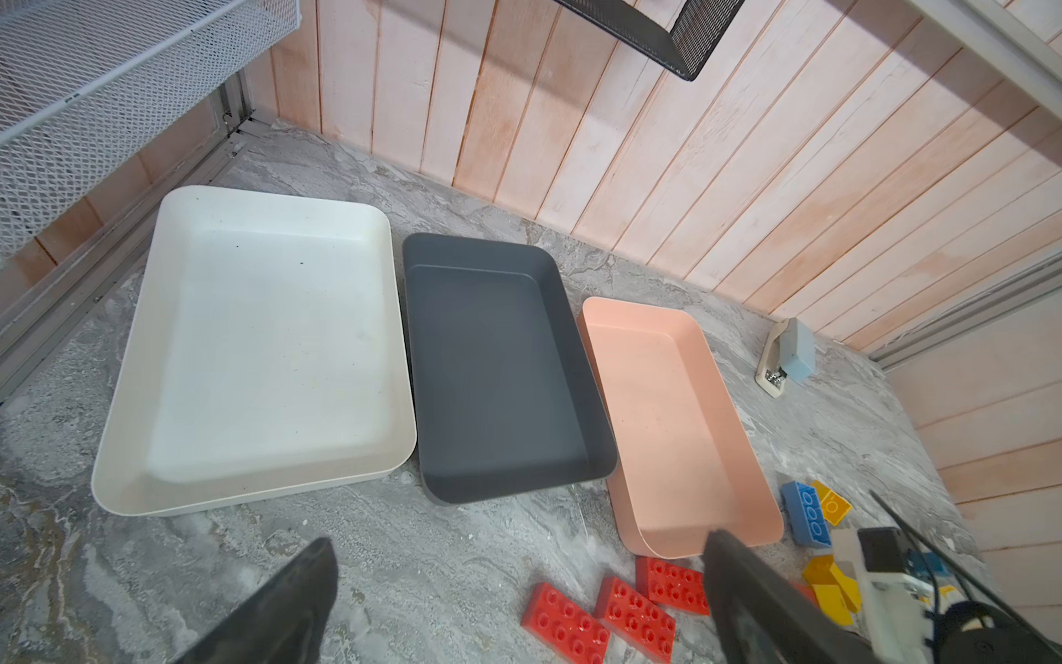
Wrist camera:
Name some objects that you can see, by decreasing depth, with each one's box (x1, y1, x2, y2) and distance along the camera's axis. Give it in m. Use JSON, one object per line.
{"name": "light blue block", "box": [779, 318, 816, 382], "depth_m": 0.538}
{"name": "blue toy brick", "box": [780, 481, 831, 548], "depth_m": 0.423}
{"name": "pink plastic tray", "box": [579, 297, 783, 559], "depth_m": 0.423}
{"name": "dark gray plastic tray", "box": [403, 234, 618, 504], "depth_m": 0.384}
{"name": "red toy brick", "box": [636, 558, 710, 616], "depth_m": 0.333}
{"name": "white plastic tray", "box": [92, 186, 416, 516], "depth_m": 0.321}
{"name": "red toy brick", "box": [594, 577, 675, 664], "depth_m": 0.310}
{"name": "red toy brick", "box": [522, 582, 610, 664], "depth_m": 0.287}

